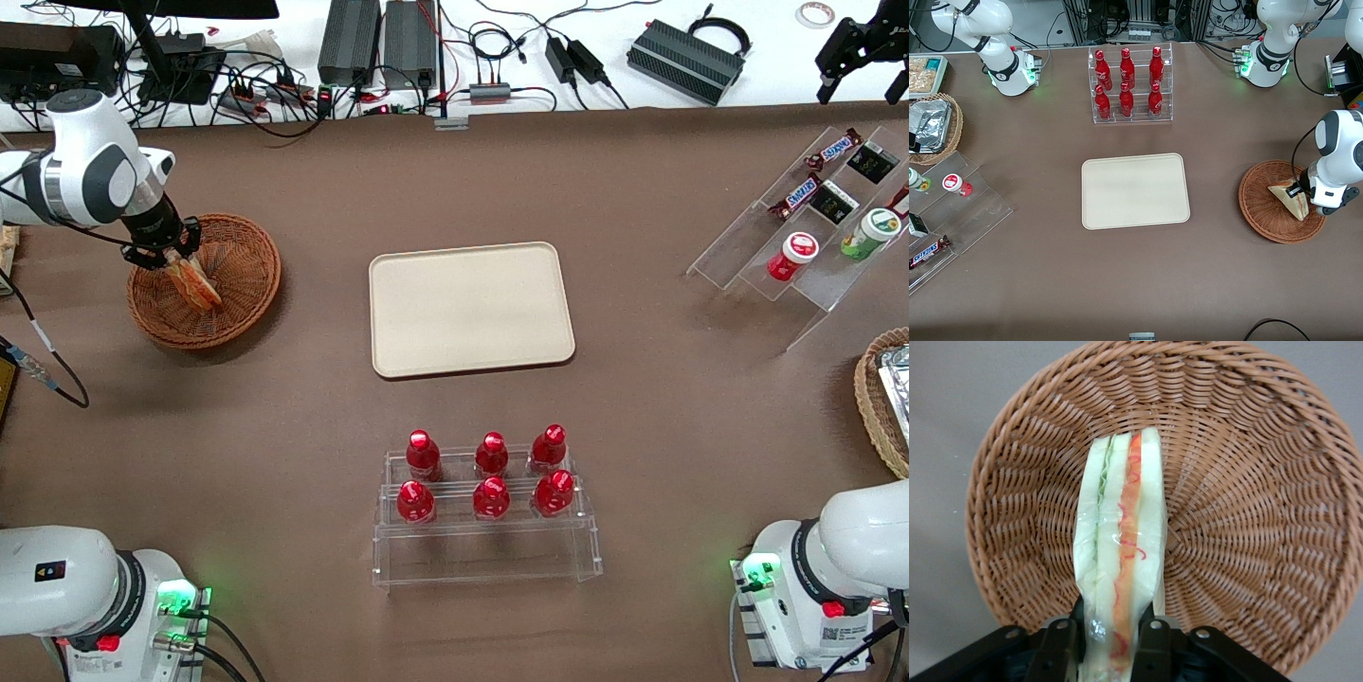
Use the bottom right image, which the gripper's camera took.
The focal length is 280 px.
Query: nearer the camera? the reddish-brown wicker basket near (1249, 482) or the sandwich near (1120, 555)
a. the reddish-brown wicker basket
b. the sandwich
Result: b. the sandwich
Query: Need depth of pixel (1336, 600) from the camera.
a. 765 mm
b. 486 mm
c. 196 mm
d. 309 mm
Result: c. 196 mm
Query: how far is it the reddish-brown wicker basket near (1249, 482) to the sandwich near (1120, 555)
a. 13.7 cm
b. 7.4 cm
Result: a. 13.7 cm
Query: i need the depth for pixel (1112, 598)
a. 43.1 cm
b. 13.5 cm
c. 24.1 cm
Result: b. 13.5 cm
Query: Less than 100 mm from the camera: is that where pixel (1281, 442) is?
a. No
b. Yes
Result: a. No
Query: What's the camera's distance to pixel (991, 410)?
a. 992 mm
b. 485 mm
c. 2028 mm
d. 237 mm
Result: d. 237 mm
